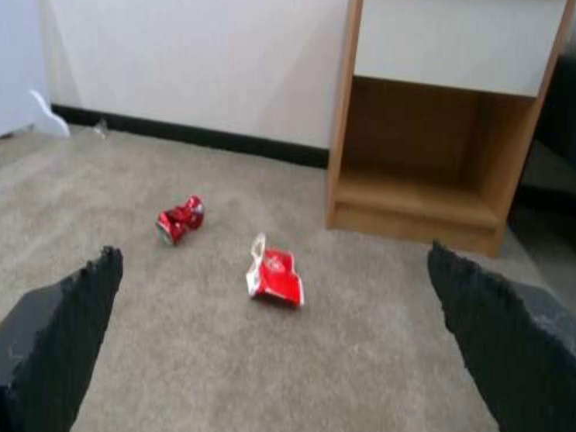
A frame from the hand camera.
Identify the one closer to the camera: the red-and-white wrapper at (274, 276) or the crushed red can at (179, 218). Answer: red-and-white wrapper
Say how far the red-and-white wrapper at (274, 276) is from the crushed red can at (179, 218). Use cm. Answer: 25.8
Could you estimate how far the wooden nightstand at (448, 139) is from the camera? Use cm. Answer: 108.9
